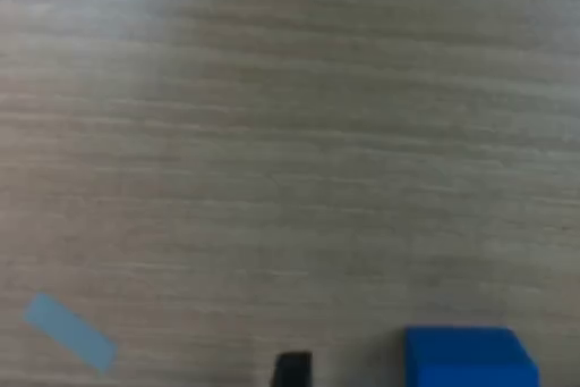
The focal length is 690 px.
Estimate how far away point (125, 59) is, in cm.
16.4
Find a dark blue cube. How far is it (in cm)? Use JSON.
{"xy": [454, 363], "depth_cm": 14.6}
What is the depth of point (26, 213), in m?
0.16
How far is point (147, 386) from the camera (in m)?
0.17
